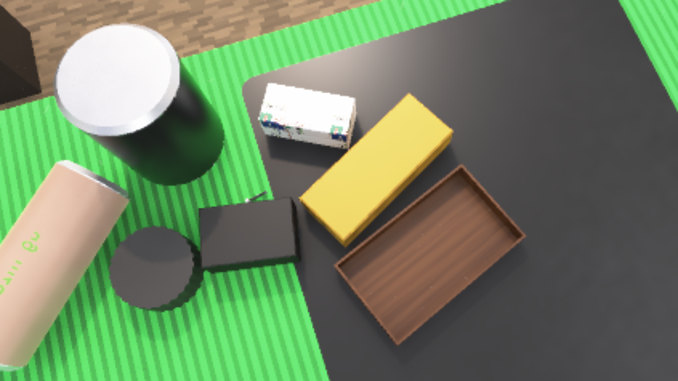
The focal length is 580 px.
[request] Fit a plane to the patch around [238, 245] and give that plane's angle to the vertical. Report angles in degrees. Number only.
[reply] 90
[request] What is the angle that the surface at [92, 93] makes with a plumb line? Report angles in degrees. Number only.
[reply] 90
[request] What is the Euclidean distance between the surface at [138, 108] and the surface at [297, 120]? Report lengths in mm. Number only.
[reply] 116
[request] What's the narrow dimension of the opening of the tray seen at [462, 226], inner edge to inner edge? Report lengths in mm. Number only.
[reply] 66
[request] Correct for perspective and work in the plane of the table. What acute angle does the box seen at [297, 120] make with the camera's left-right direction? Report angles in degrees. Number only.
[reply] 12
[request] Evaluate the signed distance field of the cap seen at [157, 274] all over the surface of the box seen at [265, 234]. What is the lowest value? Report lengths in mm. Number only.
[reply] 5
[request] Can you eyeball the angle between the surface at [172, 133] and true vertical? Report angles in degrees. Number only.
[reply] 0
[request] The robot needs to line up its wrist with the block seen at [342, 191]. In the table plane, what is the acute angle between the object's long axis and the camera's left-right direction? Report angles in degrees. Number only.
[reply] 45
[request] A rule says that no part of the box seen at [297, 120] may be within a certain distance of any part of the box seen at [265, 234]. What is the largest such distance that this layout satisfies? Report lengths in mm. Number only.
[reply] 51
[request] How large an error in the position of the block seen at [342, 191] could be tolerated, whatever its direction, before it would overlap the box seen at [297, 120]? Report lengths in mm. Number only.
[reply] 8
